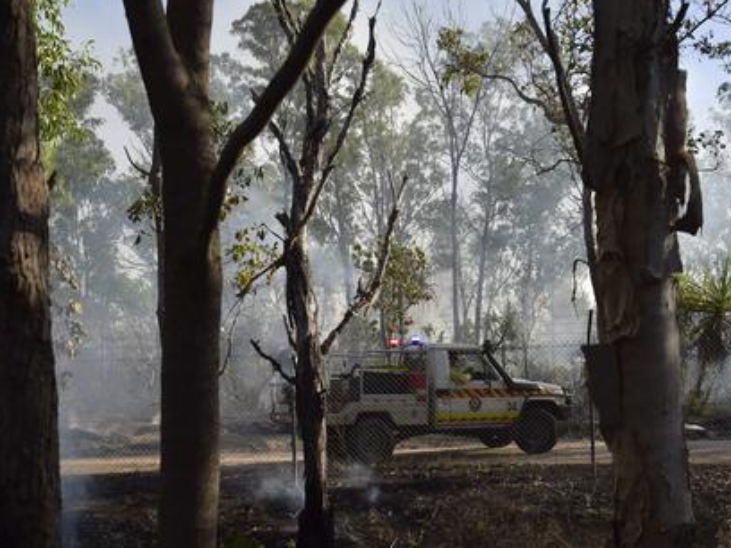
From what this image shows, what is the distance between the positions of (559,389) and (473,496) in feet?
21.1

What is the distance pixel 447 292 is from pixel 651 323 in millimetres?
69670

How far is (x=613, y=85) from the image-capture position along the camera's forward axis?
365cm

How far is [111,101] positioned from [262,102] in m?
47.6

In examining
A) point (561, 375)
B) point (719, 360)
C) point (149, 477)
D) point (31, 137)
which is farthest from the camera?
point (561, 375)

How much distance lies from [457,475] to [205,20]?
11689 millimetres

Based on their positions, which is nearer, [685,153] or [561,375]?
[685,153]

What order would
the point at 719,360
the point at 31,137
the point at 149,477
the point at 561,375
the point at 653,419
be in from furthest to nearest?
the point at 561,375 → the point at 719,360 → the point at 149,477 → the point at 31,137 → the point at 653,419

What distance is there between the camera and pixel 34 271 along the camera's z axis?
4.10m

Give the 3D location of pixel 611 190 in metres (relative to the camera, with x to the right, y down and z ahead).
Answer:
(0.78, -0.26, 3.66)

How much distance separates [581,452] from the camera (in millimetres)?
18395

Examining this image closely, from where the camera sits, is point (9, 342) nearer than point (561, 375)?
Yes

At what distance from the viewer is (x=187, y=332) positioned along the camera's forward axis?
273 centimetres

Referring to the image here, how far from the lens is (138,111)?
158 ft

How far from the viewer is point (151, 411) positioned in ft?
109

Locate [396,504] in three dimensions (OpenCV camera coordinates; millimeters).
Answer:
(346, 2540, 12851)

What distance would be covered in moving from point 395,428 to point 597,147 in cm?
1392

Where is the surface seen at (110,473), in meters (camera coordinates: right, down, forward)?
(-3.57, 2.80, 16.39)

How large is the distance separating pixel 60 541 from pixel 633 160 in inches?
96.3

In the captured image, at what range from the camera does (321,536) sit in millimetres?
10202

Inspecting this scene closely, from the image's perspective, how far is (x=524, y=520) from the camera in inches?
459

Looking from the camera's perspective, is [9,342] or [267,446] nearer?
[9,342]

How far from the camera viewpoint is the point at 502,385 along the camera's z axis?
59.4 feet
